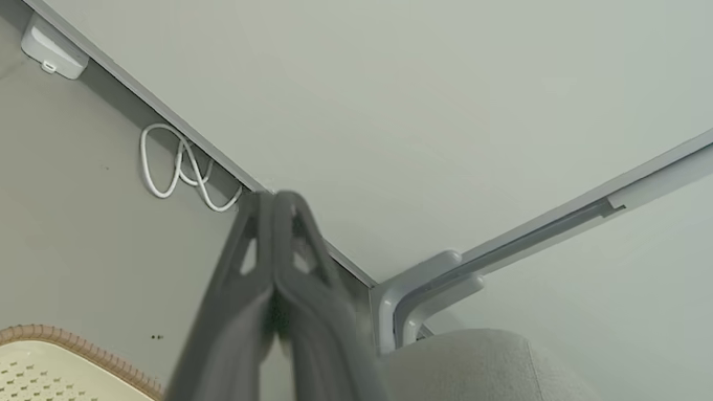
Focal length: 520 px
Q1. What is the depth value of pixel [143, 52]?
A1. 0.695 metres

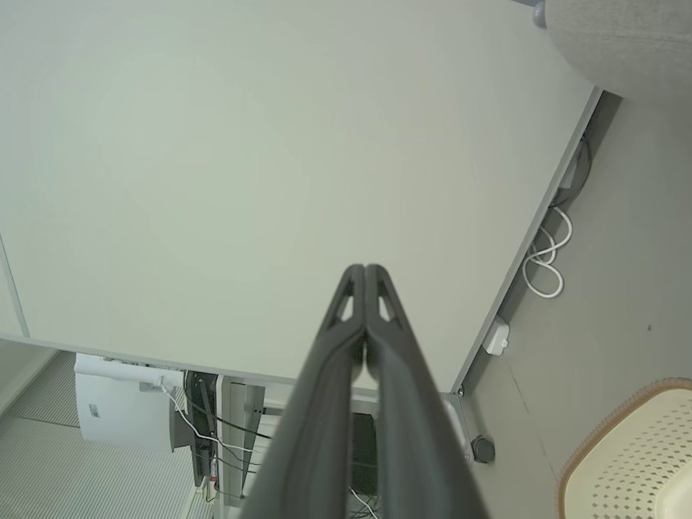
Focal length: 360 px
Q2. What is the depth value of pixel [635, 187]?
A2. 0.575 metres

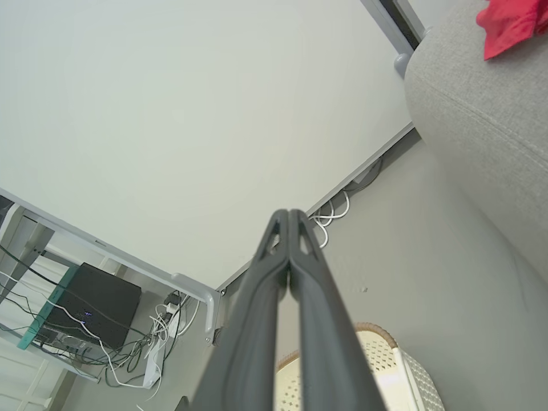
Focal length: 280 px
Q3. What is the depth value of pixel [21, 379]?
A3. 2.191 metres

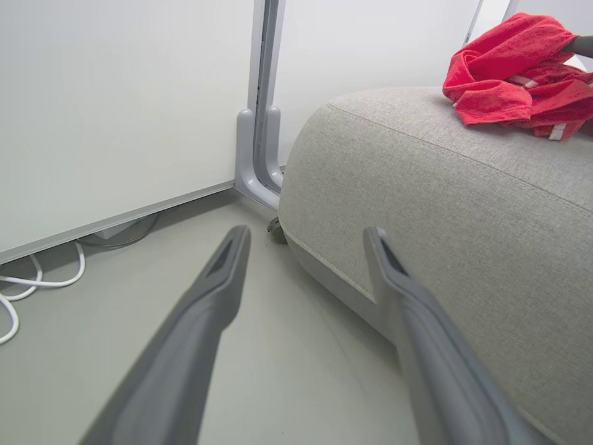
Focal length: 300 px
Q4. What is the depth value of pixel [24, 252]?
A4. 0.471 metres

